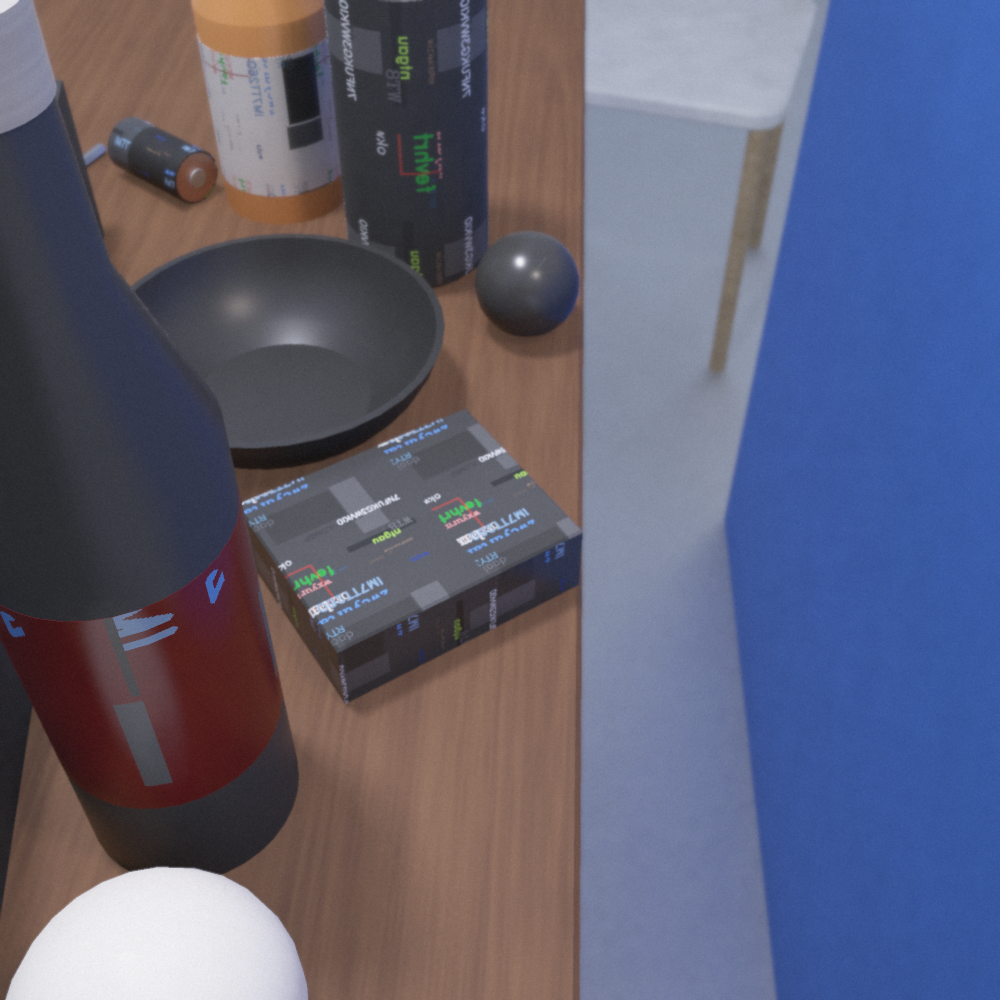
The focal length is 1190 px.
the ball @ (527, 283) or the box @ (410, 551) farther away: the ball
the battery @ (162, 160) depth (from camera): 55.2 cm
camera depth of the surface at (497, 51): 68.1 cm
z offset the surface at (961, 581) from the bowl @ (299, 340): 26.1 cm
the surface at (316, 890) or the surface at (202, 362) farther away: the surface at (202, 362)
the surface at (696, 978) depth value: 125.1 cm
